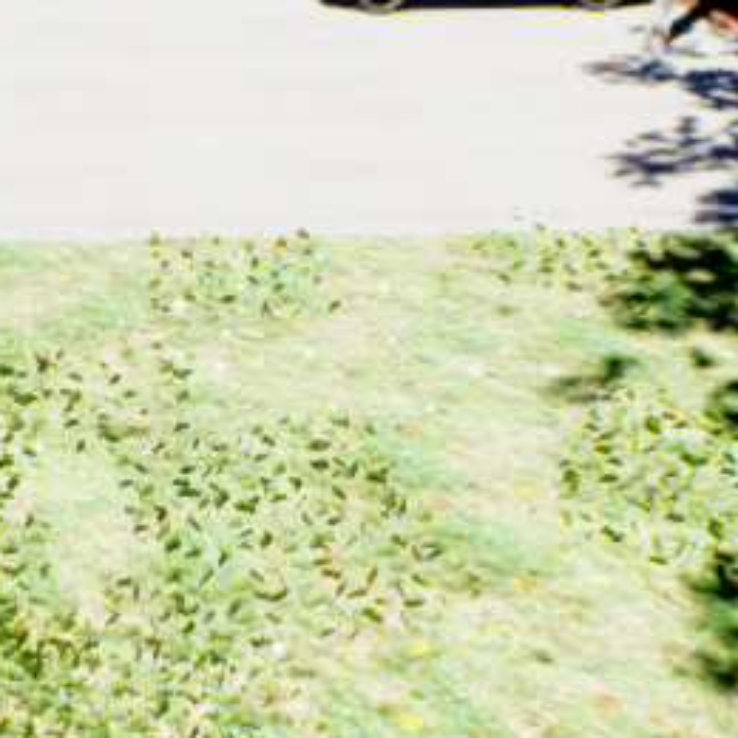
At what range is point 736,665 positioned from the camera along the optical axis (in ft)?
14.2

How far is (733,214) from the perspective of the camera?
8.46 metres

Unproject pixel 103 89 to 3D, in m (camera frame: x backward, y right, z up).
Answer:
(-10.11, -3.02, 3.10)

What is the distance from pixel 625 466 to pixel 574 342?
1.31 meters

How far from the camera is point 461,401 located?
5.81 metres

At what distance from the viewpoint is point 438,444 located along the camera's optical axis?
5.42m

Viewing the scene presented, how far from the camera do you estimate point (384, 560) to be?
458 cm

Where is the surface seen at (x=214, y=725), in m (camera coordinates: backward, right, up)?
(-3.64, -0.65, -1.50)

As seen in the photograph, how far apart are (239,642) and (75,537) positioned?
1.07 meters

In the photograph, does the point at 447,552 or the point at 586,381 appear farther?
the point at 586,381

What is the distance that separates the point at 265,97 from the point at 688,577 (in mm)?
7248

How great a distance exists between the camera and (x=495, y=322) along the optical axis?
6.65m

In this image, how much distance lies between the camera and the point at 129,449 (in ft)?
16.6

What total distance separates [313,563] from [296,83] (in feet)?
24.5

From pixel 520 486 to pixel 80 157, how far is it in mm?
5522

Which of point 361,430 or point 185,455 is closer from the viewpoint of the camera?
point 185,455

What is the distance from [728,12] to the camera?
14.2 m

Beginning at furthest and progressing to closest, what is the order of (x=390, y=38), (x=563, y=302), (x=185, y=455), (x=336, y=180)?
(x=390, y=38) → (x=336, y=180) → (x=563, y=302) → (x=185, y=455)

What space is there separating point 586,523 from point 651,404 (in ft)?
4.21

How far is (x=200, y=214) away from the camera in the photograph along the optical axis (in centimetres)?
766

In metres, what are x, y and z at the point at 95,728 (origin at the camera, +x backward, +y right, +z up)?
(-3.51, -1.13, -1.49)

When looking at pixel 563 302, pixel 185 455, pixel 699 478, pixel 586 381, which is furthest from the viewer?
pixel 563 302

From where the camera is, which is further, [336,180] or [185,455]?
[336,180]
